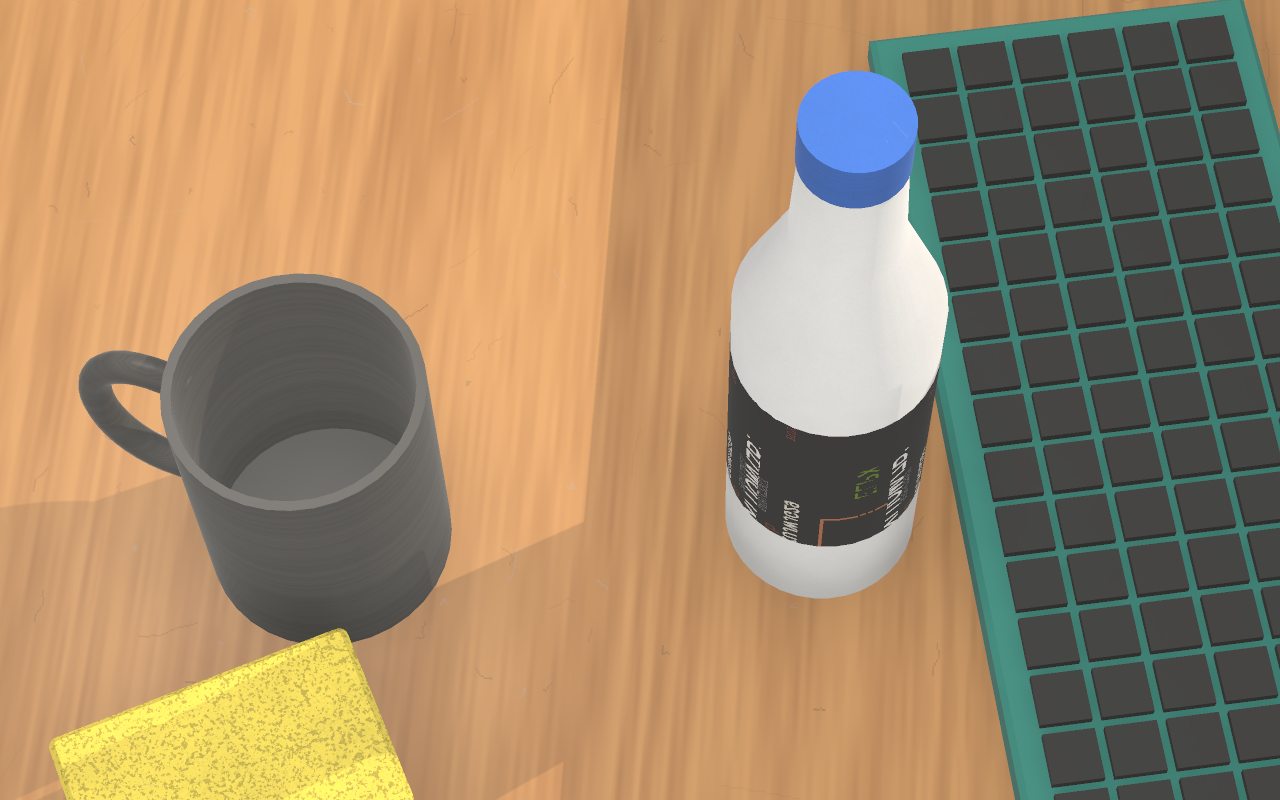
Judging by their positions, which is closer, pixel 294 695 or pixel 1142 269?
pixel 294 695

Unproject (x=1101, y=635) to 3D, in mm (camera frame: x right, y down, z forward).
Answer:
(141, 72, 887)

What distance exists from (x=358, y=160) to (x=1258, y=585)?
331 millimetres

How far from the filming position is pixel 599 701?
35.34 inches

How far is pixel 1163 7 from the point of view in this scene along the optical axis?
0.996 metres

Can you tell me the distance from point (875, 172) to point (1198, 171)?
0.279m

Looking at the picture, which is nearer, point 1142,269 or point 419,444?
point 419,444

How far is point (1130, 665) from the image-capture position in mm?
882

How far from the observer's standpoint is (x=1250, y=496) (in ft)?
2.977

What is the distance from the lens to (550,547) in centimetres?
92.1

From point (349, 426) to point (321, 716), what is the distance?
117 millimetres

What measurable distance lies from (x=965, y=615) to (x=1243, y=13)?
241mm

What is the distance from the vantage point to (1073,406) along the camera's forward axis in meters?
0.922

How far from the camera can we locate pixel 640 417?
94.2cm

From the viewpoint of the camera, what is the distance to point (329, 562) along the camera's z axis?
33.54 inches

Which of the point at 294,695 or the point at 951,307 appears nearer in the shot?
the point at 294,695

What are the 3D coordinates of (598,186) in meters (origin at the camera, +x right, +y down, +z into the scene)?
(-0.014, -0.072, 0.982)
